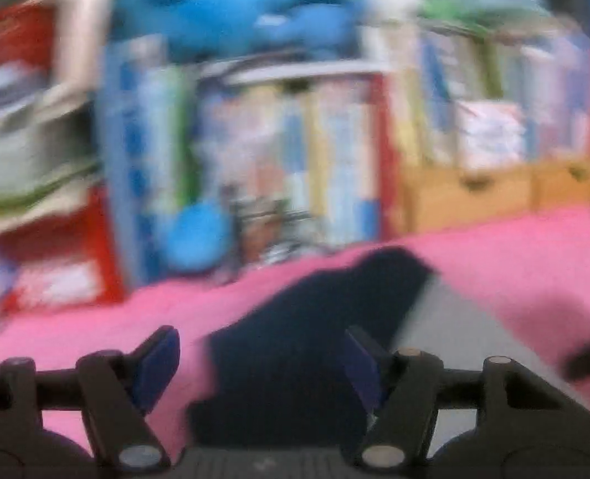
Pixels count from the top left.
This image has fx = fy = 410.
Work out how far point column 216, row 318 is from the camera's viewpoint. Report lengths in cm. 39.5 cm
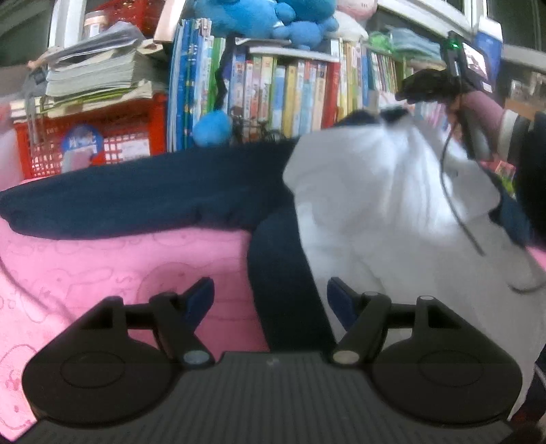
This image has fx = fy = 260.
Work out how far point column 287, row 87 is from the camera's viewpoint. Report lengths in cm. 48.9 cm
